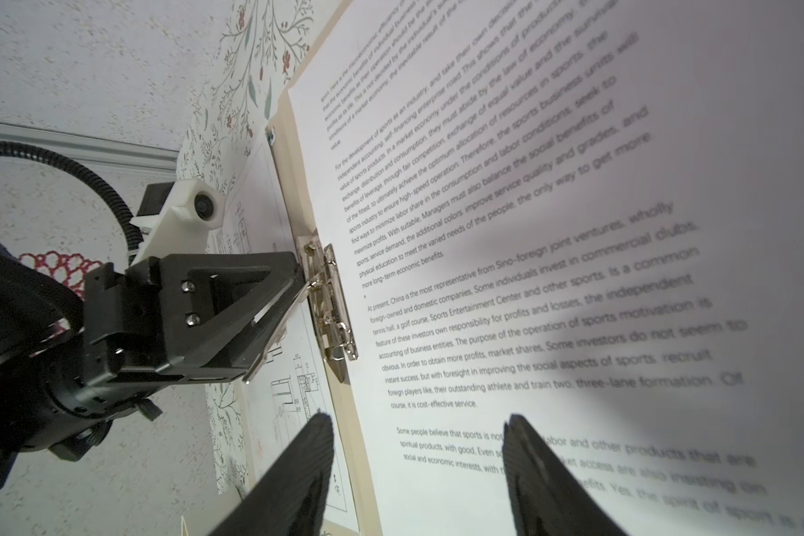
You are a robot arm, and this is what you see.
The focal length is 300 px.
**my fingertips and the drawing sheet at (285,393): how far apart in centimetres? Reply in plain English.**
From the fingertips, the distance to the drawing sheet at (285,393) comes to 22 centimetres.

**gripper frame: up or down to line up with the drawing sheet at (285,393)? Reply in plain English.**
In the gripper's frame, pointing straight at the drawing sheet at (285,393) requires the gripper to move down.

